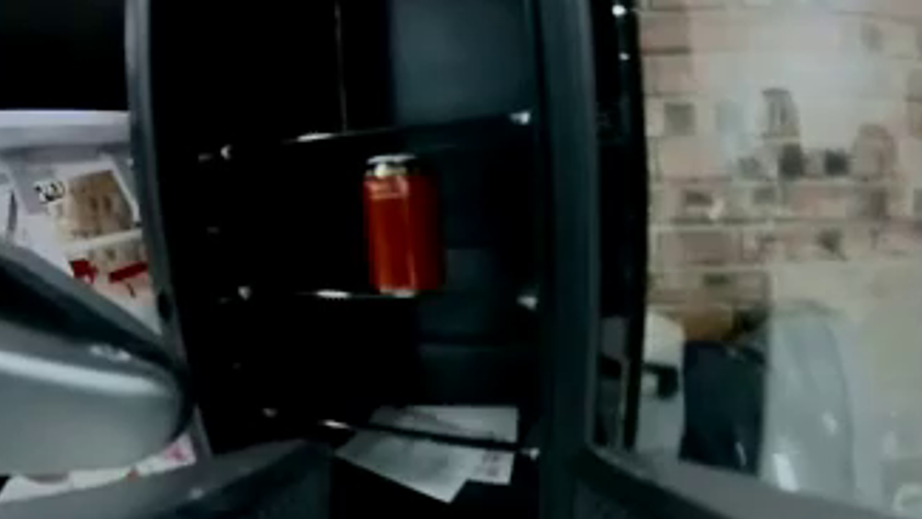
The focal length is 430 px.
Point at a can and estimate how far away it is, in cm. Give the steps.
Position in the image: (398, 228)
Edge pixels: (402, 157), (402, 296)
Size in pixels = 296 - 157 = 139 px
Real size ≈ 11.3 cm
Depth = focal length * real size / size in pixels = 430 * 11.3 / 139 = 35.0 cm
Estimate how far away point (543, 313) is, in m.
0.180
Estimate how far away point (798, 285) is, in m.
0.524
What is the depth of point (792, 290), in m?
0.528
